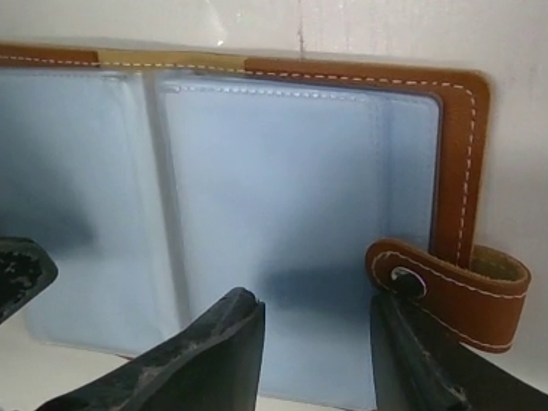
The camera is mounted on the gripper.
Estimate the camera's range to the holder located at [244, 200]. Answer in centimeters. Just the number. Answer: 15.6
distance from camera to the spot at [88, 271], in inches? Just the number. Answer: 7.7
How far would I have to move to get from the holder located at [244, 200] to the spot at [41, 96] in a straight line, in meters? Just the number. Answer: 0.070
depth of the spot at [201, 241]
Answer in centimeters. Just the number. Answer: 16.7
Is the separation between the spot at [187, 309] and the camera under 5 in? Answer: no
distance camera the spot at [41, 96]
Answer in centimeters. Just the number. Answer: 17.5
